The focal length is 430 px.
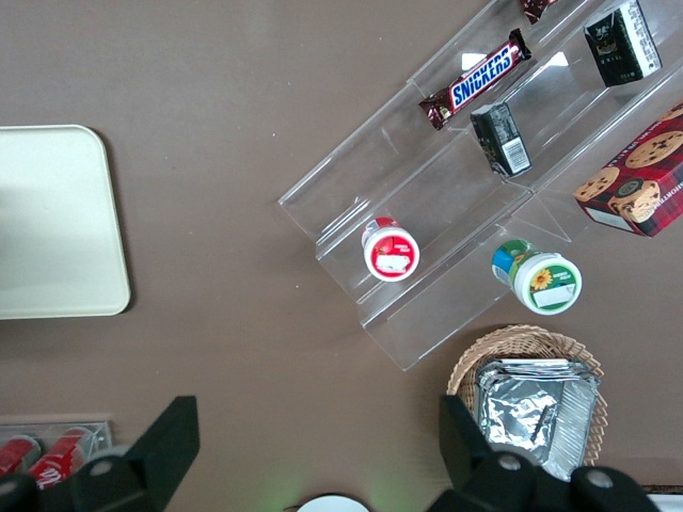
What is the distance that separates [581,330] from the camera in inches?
25.10

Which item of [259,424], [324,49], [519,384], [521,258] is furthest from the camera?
[259,424]

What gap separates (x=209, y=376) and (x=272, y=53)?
46.0 centimetres

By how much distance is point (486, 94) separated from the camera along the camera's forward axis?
1.730ft

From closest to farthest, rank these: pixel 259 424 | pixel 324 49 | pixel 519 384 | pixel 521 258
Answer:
pixel 521 258
pixel 324 49
pixel 519 384
pixel 259 424

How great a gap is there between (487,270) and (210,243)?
0.376 metres

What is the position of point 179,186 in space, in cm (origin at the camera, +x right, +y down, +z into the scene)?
(-22.3, -8.9, 56.3)

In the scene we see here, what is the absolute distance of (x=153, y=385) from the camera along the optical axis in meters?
0.642

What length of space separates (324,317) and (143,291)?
0.848ft

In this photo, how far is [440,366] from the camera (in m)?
0.652

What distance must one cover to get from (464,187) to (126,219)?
1.509 feet

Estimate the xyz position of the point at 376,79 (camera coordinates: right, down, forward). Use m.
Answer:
(0.035, -0.219, 0.534)

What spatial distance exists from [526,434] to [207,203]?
21.89 inches

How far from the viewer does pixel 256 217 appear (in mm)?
577

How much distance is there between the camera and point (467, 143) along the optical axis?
1.830 feet

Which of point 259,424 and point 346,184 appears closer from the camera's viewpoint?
point 346,184

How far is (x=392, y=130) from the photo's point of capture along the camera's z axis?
0.550 metres

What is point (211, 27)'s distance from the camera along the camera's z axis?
510 millimetres

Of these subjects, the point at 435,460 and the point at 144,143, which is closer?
the point at 144,143

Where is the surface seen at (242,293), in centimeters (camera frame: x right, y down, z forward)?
(-15.0, 5.9, 60.5)

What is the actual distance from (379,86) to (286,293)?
306mm

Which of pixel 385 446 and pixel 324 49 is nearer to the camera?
pixel 324 49

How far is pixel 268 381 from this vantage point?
0.642 meters
